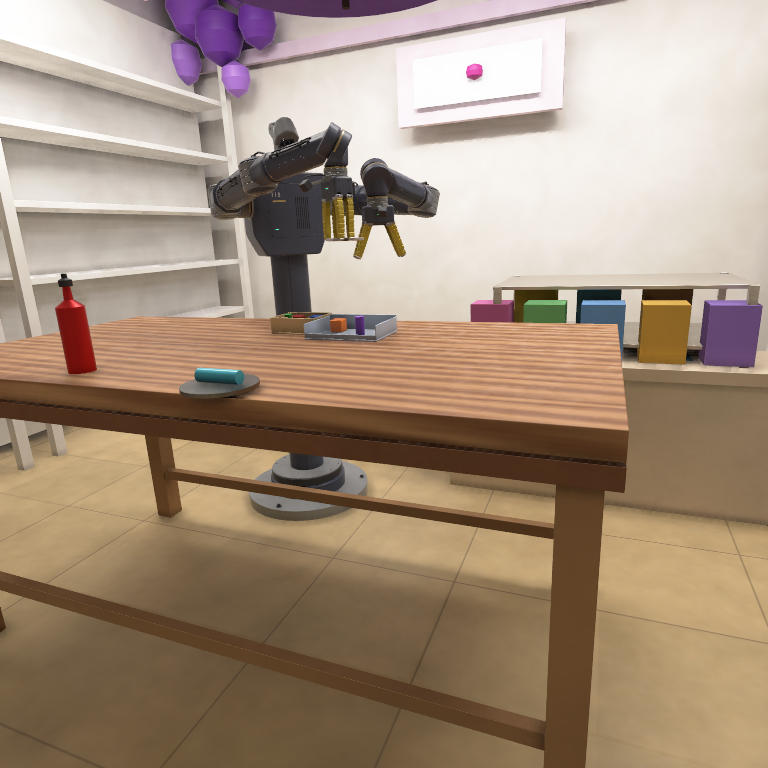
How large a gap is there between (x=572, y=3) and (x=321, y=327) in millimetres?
3086

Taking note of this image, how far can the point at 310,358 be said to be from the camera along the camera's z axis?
4.222 feet

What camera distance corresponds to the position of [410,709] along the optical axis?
1.109 metres

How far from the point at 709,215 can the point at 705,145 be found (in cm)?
41.9

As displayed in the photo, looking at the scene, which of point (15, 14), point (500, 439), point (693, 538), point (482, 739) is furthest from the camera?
point (15, 14)

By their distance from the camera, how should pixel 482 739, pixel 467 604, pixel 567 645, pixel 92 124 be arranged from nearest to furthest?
pixel 567 645 < pixel 482 739 < pixel 467 604 < pixel 92 124

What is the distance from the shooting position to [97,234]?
3.633 metres

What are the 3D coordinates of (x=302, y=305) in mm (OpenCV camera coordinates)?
(-334, -322, 2216)

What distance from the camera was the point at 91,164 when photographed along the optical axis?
356.0 centimetres

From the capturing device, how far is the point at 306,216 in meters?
2.109

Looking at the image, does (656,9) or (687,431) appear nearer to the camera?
(687,431)

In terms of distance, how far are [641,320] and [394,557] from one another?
1300 mm

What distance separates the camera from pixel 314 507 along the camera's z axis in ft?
7.387

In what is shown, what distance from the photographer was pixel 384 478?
8.519 feet

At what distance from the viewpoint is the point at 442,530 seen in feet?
6.956

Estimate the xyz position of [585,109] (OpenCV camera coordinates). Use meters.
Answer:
(1.306, -1.779, 3.506)

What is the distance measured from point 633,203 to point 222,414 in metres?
3.423

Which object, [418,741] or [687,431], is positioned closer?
[418,741]

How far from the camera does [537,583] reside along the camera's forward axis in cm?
177.8

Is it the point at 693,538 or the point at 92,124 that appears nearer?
the point at 693,538

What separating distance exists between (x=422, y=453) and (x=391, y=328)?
2.416ft

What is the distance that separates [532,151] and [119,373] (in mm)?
3329

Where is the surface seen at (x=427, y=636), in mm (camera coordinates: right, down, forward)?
(126, 731, 1566)
